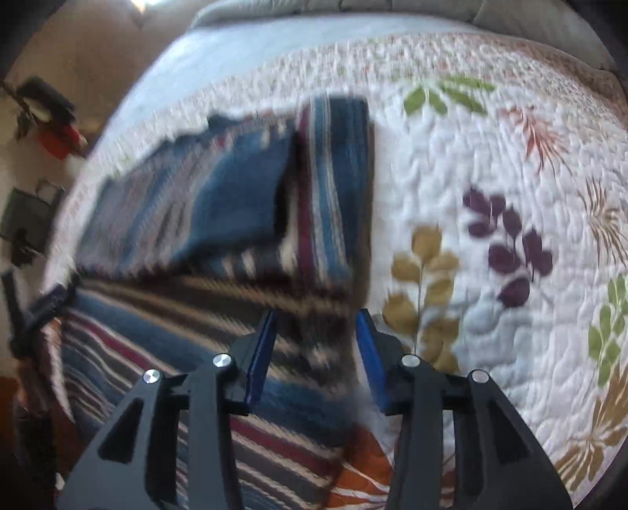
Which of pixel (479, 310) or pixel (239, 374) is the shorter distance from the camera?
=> Pixel (239, 374)
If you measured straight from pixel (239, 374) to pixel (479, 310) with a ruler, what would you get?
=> 134 mm
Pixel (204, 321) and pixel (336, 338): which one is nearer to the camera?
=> Pixel (336, 338)
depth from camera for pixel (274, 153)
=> 171 mm
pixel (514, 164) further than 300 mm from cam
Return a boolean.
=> False
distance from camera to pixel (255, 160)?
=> 178 mm
